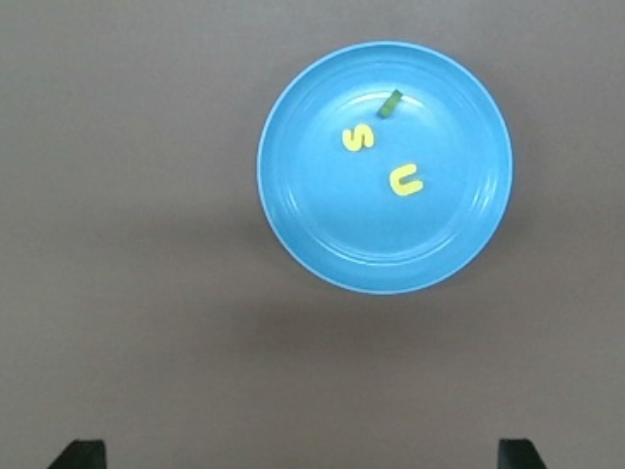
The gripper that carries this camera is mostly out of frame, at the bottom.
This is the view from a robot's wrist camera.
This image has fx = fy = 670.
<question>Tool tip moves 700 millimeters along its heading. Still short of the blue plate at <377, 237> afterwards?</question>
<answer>no</answer>
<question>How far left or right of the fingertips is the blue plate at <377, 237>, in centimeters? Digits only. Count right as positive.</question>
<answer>3.5</answer>
